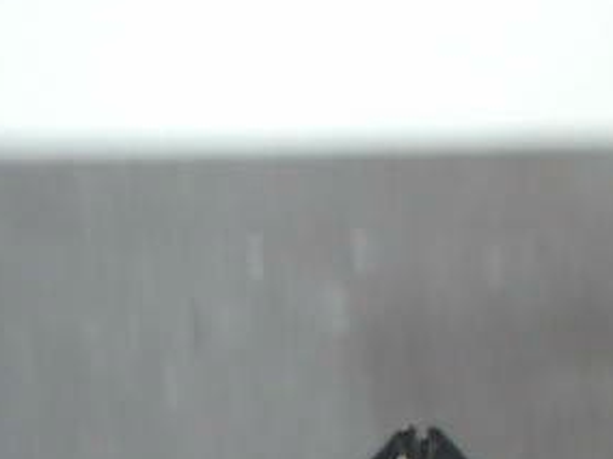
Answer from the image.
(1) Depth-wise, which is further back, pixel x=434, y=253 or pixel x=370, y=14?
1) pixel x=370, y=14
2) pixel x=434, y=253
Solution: 1
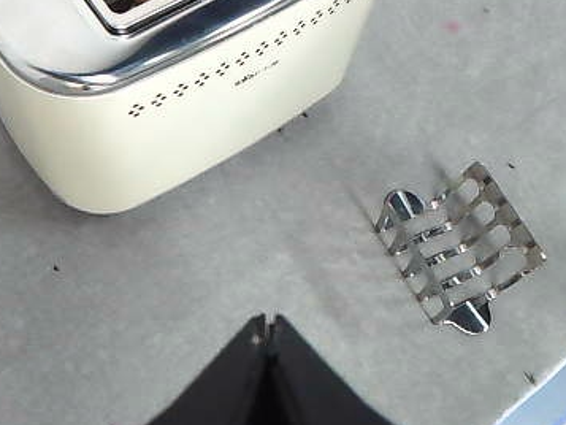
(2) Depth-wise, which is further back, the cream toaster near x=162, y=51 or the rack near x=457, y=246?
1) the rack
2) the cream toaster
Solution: 1
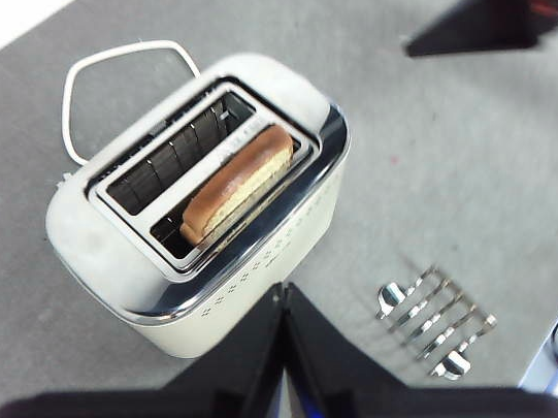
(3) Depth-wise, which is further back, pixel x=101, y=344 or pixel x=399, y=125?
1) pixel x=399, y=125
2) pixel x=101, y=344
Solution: 1
